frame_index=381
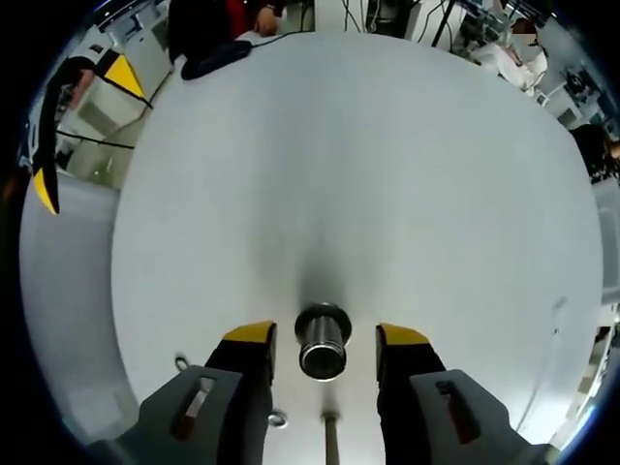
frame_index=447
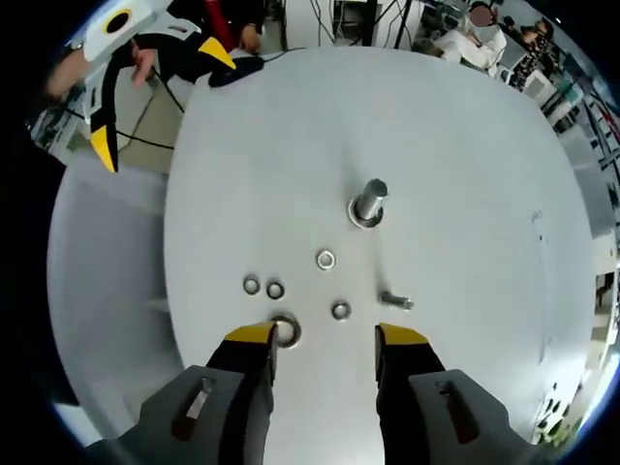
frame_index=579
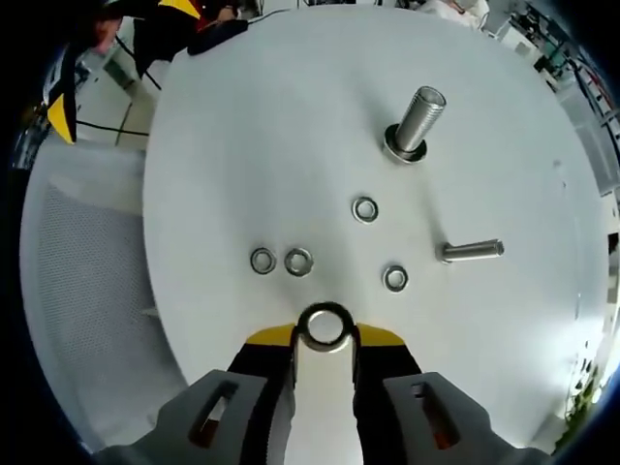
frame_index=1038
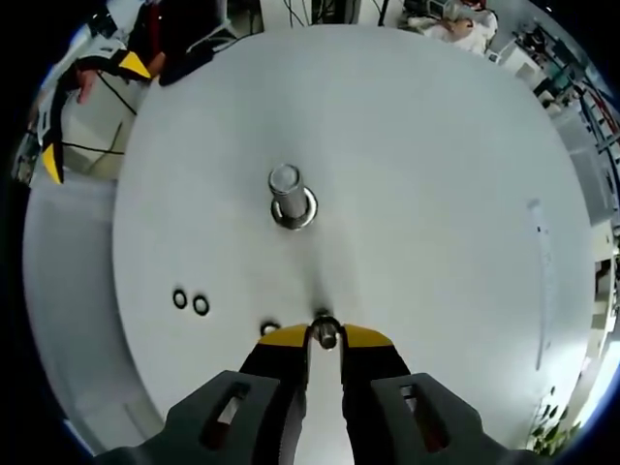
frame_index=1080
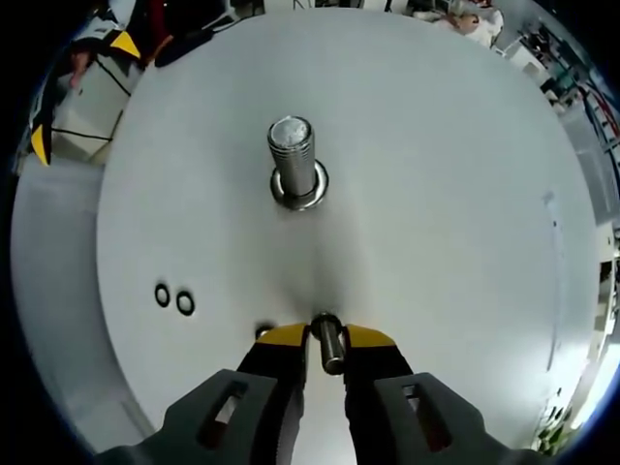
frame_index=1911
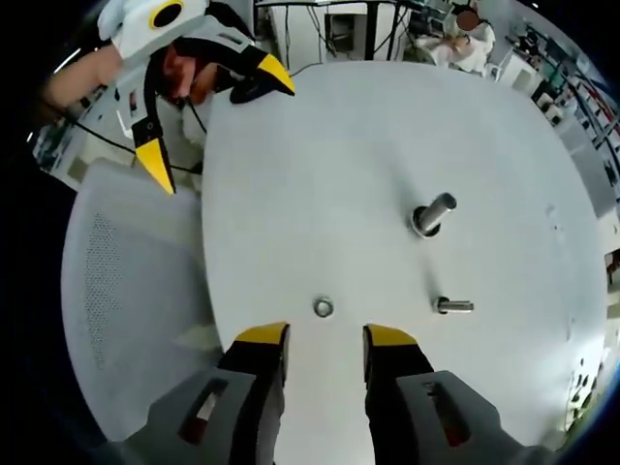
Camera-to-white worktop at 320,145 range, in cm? 24.8 centimetres.
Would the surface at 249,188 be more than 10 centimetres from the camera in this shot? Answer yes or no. Yes.
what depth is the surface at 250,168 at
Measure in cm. 24.7 centimetres.
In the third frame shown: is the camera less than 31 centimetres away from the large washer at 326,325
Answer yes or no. Yes.
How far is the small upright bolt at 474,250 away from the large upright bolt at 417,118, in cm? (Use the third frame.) 8.5 centimetres.
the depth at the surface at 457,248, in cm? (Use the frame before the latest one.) 13.3 centimetres.
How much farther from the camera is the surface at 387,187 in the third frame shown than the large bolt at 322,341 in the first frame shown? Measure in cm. 6.8 centimetres.
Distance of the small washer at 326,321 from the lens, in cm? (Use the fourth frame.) 12.5 centimetres.
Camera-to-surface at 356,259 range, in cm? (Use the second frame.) 20.2 centimetres.
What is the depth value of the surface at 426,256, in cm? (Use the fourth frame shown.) 16.3 centimetres.
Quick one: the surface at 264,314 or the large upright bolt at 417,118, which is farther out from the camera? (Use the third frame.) The surface at 264,314.
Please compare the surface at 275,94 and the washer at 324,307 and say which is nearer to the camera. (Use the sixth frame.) The washer at 324,307.
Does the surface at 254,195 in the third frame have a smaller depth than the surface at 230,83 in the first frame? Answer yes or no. Yes.
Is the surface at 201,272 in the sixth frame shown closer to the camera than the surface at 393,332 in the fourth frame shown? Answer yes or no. No.
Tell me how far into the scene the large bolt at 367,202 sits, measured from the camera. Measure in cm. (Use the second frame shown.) 16.3 centimetres.
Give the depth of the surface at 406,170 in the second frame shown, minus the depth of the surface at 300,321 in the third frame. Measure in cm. 10.2 centimetres.
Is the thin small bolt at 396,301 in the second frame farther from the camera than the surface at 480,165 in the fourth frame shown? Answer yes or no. No.
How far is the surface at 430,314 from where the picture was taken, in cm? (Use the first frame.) 13.0 centimetres.
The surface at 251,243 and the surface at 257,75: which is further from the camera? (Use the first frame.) The surface at 257,75.
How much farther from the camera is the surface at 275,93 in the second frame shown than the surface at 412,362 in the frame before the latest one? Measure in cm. 13.8 centimetres.
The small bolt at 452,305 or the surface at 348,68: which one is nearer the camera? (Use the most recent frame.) The small bolt at 452,305.
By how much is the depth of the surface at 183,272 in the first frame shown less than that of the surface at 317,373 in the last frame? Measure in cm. 3.0 centimetres.
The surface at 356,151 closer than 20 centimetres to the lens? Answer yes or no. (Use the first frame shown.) Yes.
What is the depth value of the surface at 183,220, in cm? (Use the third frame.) 14.9 centimetres.
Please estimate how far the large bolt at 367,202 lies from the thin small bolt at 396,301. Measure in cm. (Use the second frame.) 8.4 centimetres.
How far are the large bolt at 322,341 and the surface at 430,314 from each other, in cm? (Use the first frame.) 10.0 centimetres.
